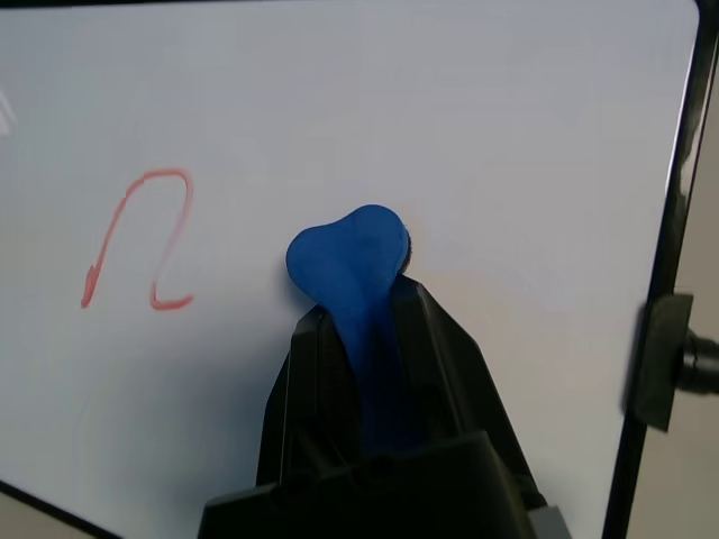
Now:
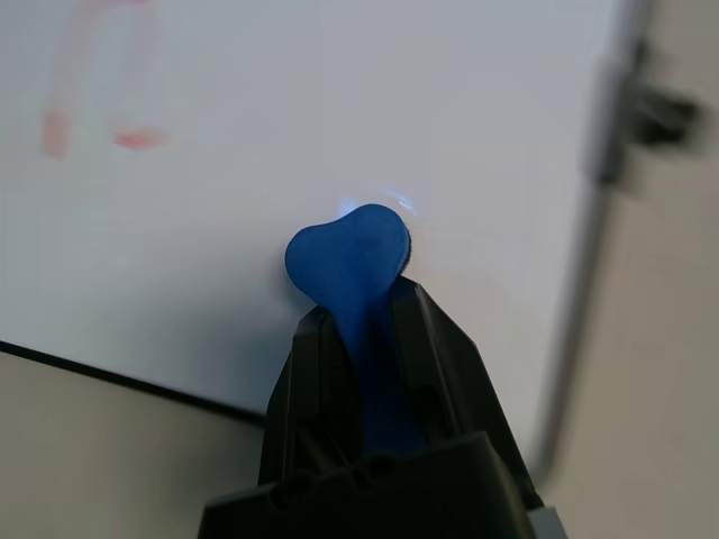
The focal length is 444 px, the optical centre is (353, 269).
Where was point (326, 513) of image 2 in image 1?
on the gripper
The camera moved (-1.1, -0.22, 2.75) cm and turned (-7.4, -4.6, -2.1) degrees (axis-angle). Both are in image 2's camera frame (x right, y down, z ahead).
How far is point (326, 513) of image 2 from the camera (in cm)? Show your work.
In image 1: it moves with the camera, so can't triangulate
Estimated depth ~ 6.3 cm
